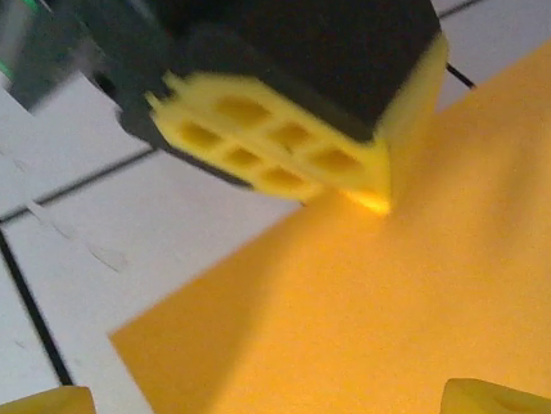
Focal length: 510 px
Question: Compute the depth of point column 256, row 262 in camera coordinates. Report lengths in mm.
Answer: About 174 mm.

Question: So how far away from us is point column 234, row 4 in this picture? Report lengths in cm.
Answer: About 8.2 cm.

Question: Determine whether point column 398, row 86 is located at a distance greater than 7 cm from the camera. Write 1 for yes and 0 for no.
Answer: 1

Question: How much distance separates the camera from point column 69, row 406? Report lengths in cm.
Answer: About 8.0 cm.

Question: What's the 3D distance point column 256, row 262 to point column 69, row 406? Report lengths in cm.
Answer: About 9.8 cm.

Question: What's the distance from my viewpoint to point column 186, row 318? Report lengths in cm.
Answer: About 16.1 cm.

